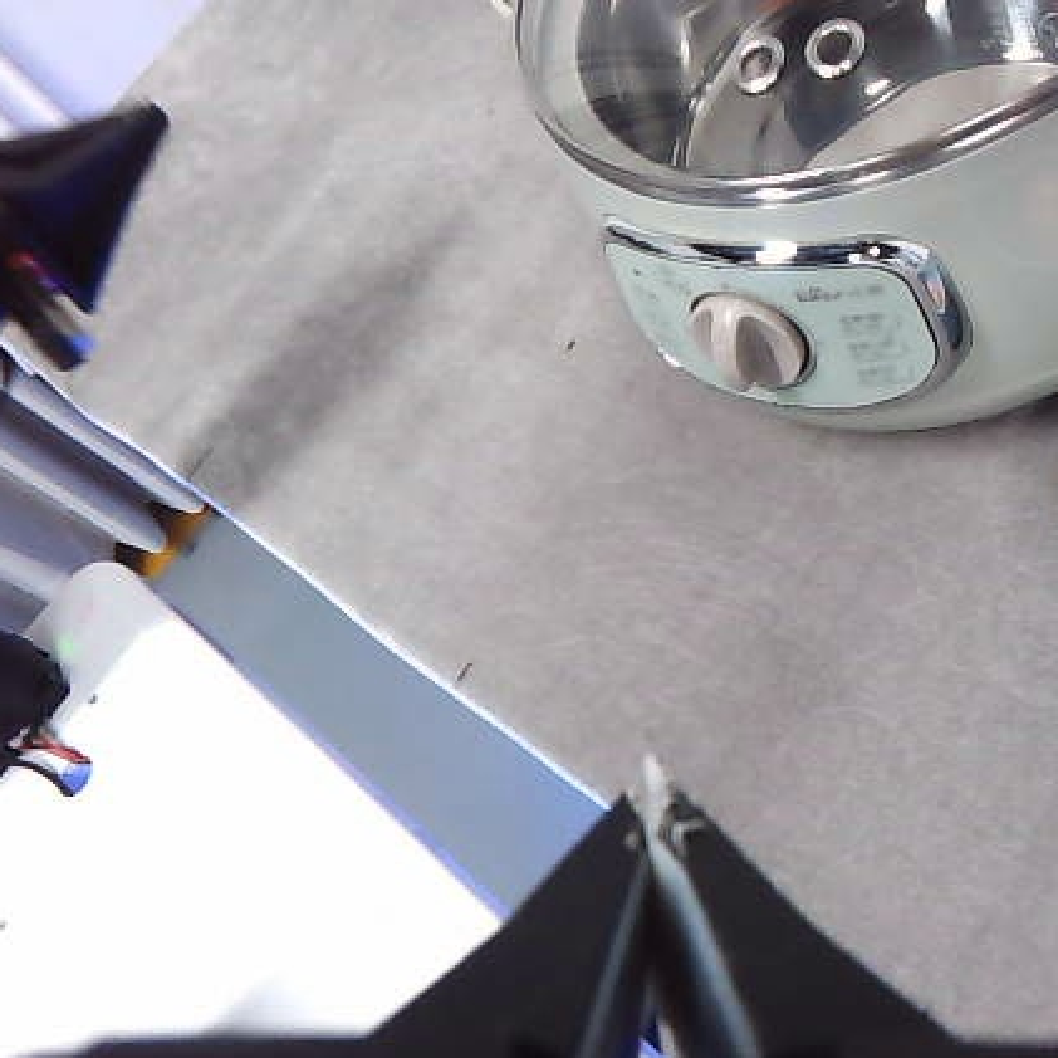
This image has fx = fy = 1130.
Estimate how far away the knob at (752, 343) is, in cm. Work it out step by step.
Real size ≈ 3.7 cm
Opposite edges: (718, 294), (783, 386)
Apparent size = sqrt((783 - 718)^2 + (386 - 294)^2) = 113 px
Distance = focal length * real size / apparent size = 1130 * 3.7 / 113 = 37.0 cm
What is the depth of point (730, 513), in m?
0.434
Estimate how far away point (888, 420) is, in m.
0.382
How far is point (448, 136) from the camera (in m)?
0.606
